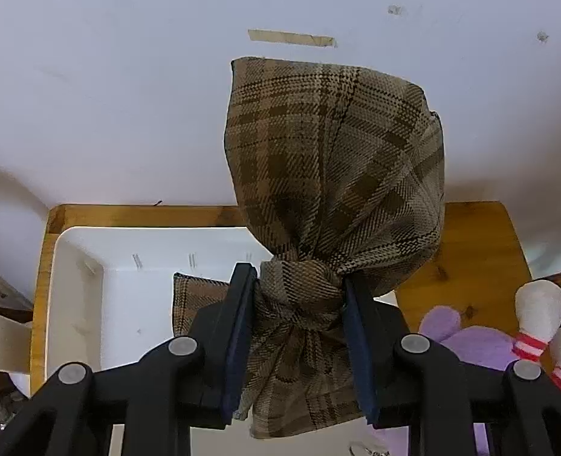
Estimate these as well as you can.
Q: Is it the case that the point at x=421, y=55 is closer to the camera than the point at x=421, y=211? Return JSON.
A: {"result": false}
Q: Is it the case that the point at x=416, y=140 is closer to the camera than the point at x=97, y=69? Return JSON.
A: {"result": true}
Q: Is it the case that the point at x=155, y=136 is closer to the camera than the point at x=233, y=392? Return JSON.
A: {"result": false}
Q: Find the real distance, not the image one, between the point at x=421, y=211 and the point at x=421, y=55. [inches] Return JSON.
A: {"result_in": 8.4}
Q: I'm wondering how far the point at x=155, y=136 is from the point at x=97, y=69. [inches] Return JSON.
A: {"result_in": 3.7}
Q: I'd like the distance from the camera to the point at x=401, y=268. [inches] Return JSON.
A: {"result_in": 4.4}
